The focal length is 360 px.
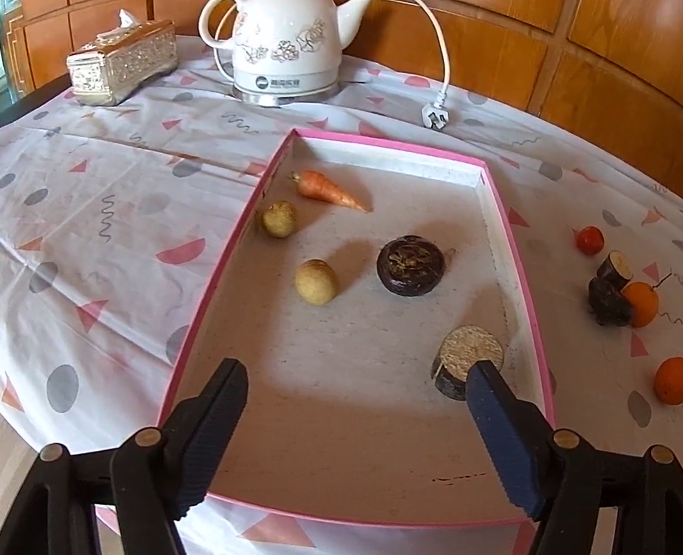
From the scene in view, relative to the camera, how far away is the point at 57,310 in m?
0.196

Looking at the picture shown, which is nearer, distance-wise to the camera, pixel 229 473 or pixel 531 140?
pixel 229 473

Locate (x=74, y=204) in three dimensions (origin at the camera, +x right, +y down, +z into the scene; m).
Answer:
(-0.256, -0.067, 0.272)

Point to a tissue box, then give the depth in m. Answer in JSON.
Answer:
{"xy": [121, 62], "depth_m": 0.396}

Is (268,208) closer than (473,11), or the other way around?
(268,208)

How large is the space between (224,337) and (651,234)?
48.6 cm

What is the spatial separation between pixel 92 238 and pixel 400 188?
268 mm

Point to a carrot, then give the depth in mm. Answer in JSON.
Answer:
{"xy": [328, 189], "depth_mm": 278}

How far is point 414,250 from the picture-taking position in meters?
0.226

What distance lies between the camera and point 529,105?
17.40 inches

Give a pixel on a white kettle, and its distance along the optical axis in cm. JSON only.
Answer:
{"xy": [288, 36], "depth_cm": 35.2}

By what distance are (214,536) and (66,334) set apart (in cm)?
15.5

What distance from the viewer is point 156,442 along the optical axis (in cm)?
7.0

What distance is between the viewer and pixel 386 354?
20.3cm

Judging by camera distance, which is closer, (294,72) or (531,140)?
(294,72)

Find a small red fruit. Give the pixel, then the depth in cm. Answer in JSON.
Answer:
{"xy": [590, 241], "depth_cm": 28.7}

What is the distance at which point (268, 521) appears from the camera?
0.141 meters

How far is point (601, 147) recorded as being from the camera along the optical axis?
42.6 centimetres

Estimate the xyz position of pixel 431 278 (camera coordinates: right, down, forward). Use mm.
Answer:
(56, 1, 219)

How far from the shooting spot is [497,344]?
180 mm

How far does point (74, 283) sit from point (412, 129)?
0.356 m

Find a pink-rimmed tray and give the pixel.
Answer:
[517,245]
